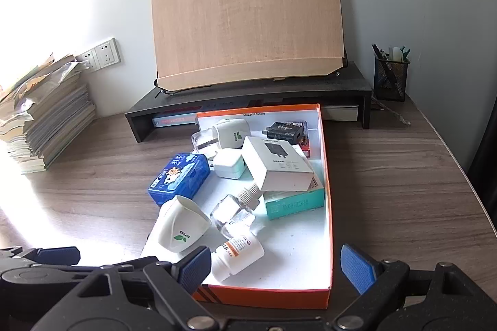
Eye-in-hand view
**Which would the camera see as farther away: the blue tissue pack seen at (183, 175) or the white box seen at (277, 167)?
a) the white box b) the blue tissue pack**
b)

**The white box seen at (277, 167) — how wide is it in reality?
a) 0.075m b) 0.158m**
a)

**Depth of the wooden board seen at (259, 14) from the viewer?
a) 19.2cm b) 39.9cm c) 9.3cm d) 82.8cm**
b)

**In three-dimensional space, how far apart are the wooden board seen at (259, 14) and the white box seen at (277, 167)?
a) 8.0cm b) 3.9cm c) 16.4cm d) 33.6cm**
d)

